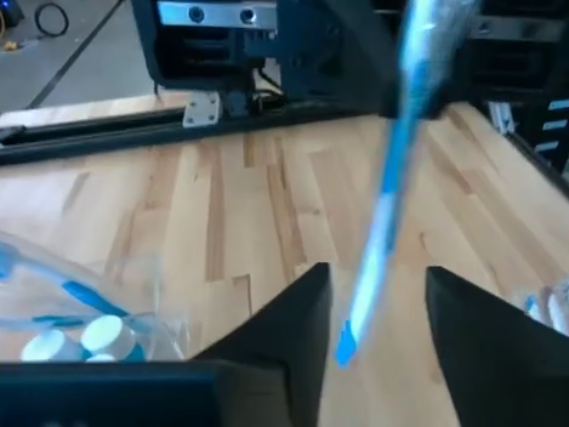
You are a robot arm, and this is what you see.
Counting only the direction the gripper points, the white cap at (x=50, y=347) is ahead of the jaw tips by eighty-four millimetres.
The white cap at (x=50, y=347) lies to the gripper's left.
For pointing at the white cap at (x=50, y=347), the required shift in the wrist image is down.
